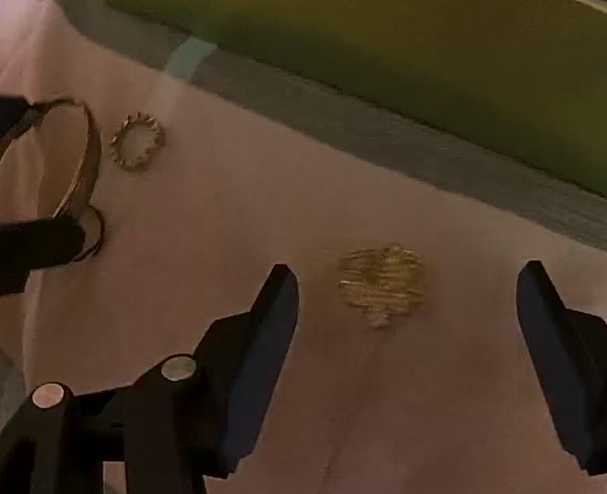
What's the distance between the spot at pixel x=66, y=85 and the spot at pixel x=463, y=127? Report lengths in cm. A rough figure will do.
16 centimetres
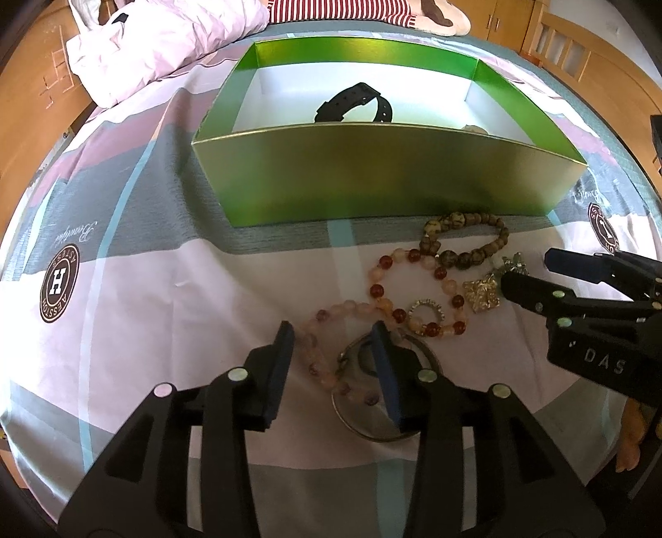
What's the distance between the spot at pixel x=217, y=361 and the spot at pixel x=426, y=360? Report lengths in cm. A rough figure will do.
11 centimetres
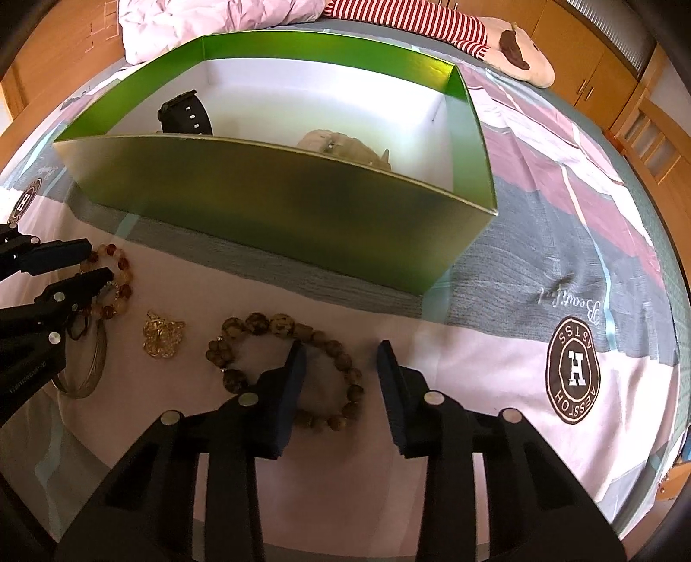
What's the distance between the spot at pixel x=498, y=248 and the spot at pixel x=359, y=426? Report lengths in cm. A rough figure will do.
14 centimetres
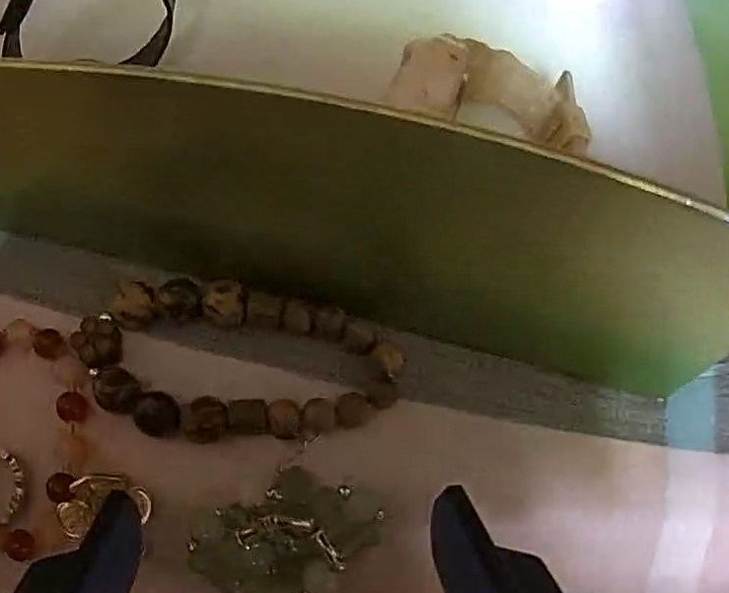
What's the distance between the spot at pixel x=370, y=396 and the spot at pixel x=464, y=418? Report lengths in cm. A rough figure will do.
2 centimetres
